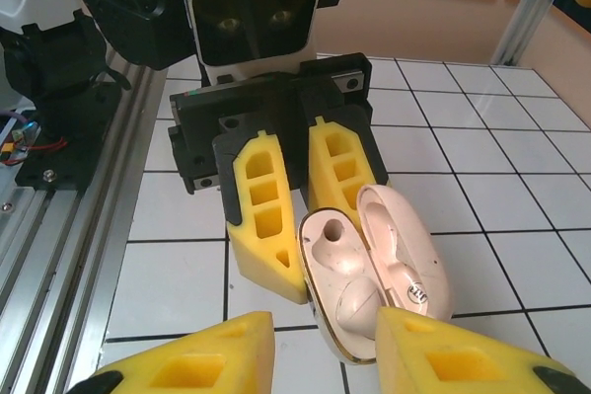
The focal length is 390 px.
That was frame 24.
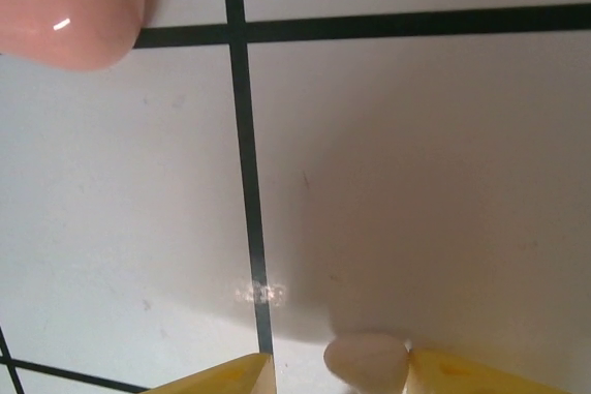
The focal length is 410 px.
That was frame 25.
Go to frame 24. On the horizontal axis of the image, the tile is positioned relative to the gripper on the left.
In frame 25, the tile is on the left.
